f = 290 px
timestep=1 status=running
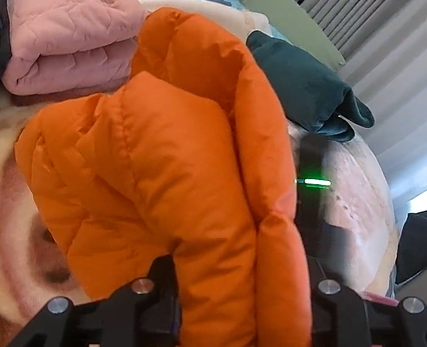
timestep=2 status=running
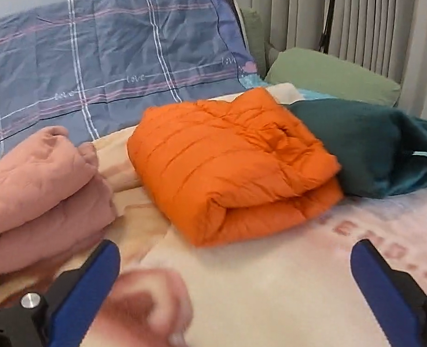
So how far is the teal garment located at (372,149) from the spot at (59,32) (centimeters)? Roughly 100.4 cm.
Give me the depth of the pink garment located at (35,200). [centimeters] Maybe 26.8 cm.
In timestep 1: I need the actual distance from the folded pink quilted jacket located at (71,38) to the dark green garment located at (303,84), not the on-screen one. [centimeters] 40.2 cm
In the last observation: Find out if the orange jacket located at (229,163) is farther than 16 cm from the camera Yes.
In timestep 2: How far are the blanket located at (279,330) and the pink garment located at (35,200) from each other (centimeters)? I'd say 28.2 cm.
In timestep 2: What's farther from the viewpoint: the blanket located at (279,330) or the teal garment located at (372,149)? Farther: the teal garment
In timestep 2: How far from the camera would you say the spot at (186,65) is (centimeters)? Maybe 97.2 cm.
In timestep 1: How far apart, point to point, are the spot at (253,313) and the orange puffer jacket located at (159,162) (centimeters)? Around 5.3 cm.
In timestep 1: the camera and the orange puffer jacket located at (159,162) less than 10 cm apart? Yes.
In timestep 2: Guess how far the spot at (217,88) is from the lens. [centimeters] It's roughly 98.3 cm from the lens.
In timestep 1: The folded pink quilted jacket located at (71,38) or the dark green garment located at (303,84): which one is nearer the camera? Should be the folded pink quilted jacket.
